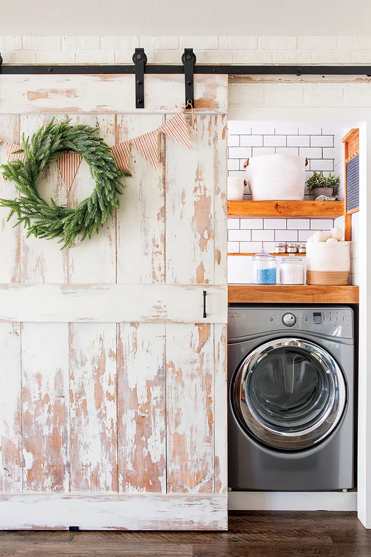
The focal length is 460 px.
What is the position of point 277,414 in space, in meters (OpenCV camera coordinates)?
(0.45, 0.67, 2.25)

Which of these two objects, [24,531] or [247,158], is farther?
[247,158]

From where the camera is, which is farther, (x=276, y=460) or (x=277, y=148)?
(x=277, y=148)

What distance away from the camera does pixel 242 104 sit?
83.2 inches

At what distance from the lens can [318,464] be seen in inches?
87.1

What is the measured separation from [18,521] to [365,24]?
2720mm

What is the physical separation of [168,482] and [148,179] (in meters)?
1.38

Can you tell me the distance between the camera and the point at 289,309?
221cm

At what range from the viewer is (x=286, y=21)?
199 cm

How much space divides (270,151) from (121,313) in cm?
148

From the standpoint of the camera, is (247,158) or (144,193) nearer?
(144,193)

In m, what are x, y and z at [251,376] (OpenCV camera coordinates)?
(0.32, 0.48, 2.21)

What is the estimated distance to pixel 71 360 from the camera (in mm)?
2081

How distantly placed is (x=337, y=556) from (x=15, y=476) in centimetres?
143

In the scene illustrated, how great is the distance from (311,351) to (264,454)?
54cm

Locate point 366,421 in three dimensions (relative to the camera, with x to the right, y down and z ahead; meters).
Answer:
(0.84, 0.66, 2.13)

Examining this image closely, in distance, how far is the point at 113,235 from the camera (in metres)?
2.07

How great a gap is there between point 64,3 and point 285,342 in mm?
1779

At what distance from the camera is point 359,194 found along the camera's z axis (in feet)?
7.25

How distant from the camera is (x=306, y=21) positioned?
1990mm

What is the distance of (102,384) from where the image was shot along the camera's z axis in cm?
208
